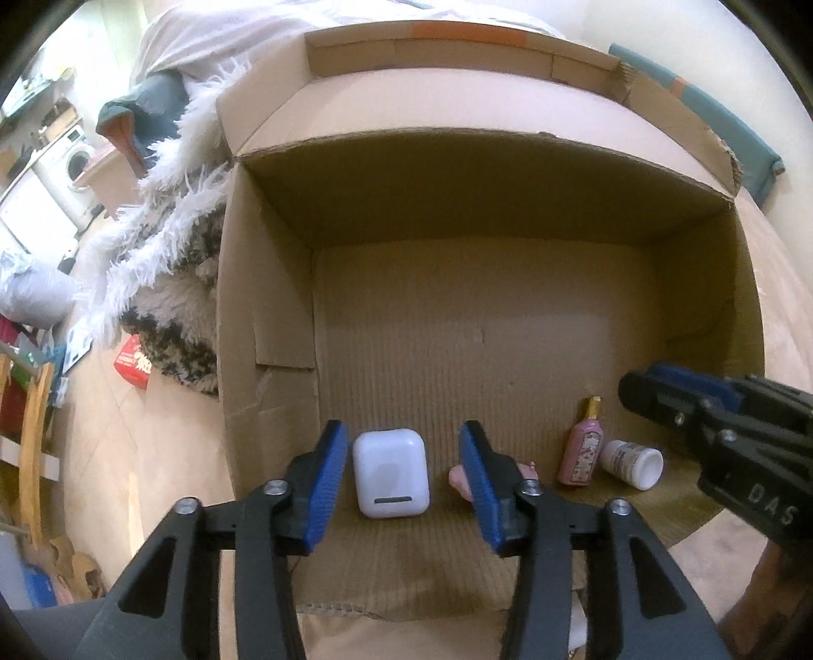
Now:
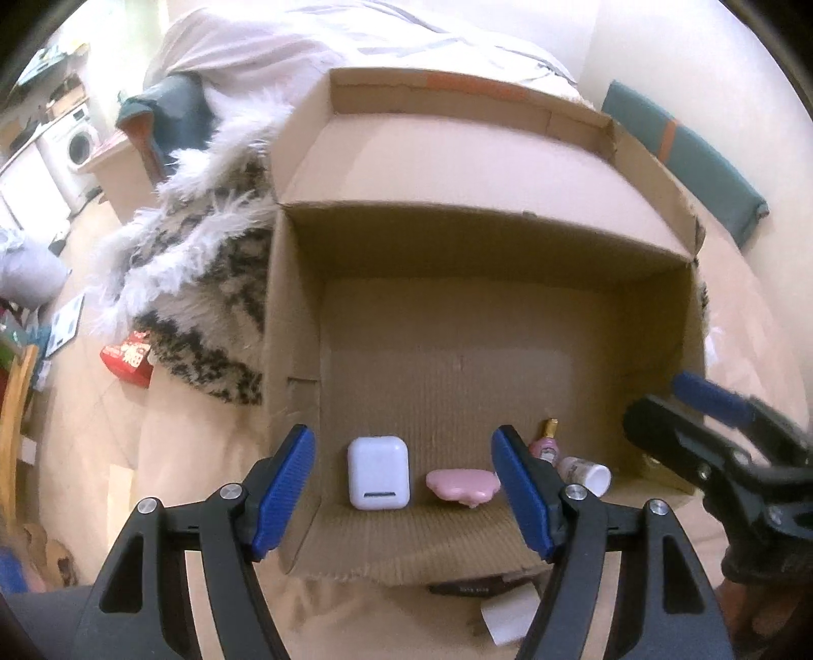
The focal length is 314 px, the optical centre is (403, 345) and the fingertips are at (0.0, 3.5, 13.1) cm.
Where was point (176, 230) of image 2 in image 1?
[157, 221]
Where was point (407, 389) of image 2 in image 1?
[420, 370]
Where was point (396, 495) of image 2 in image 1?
[413, 499]
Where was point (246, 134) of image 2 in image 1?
[213, 103]
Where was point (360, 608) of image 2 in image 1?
[374, 629]
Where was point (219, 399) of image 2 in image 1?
[212, 397]
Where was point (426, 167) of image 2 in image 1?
[412, 100]
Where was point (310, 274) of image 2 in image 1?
[286, 239]
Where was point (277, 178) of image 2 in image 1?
[233, 129]
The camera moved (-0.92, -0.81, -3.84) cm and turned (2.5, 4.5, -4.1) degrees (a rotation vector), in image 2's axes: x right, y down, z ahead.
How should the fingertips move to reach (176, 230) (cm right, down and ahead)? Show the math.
Match in image 1: (157, 221)
Lens distortion: too large to triangulate
Estimated depth ≈ 21.6 cm
Right of the camera ≈ -20.7 cm
Down from the camera ≈ -10.5 cm
From the fingertips = (right, down, depth) - fingertips = (-20.7, -10.5, 21.6) - (0.0, 3.5, 13.1) = (-20.7, -14.0, 8.5) cm
Between the fingers? no
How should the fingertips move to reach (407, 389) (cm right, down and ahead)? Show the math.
Match in image 1: (420, 370)
Lens distortion: small
With the camera's turn undone = (420, 370) rotated by (-2.5, -4.5, 4.1) degrees = (393, 384)
Shift in x = 393 - 407 = -14 px
Pixels from centre = 393 - 403 = -10 px
Depth = (focal length × move right - pixels from centre × move ahead) / shift = (314 × (-0.92) - (-10) × (-3.84)) / (-14) = (-288.88 - 38.4) / (-14) = -327.28 / (-14) = 23.4 cm
Right of the camera = (x - centre x) × depth / focal length = (407 - 403) × 23.4 / 314 = 0.3 cm
Down from the camera = (y - centre y) × depth / focal length = (389 - 345) × 23.4 / 314 = 3.3 cm
From the fingertips = (right, down, depth) - fingertips = (0.3, 3.3, 23.4) - (0.0, 3.5, 13.1) = (0.3, -0.2, 10.3) cm
Between the fingers? no
